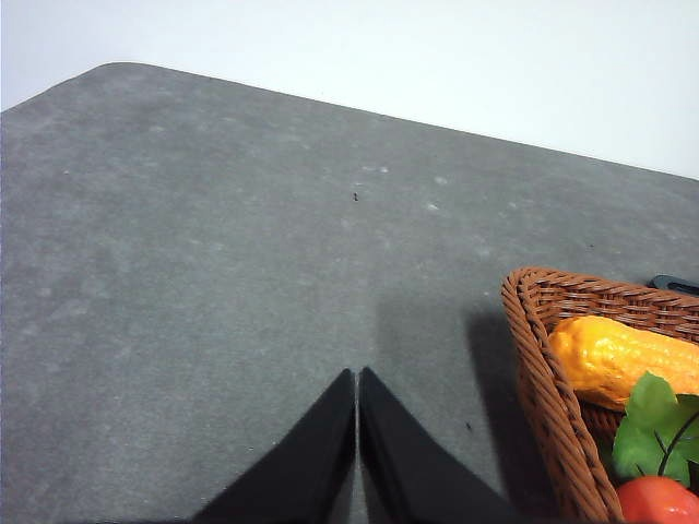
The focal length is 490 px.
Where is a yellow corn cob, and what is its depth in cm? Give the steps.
Pixel: (605, 355)
Opposite edges: (611, 409), (634, 329)
Size in the image = √((634 − 611)² + (409 − 329)²) = 83 px
True size ≈ 4.5 cm
Depth = focal length × true size / size in the image = 490 × 4.5 / 83 = 26.6 cm
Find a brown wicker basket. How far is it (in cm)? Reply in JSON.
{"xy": [542, 393], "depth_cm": 22.0}
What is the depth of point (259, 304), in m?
0.326
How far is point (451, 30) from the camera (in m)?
0.669
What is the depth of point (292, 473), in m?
0.079
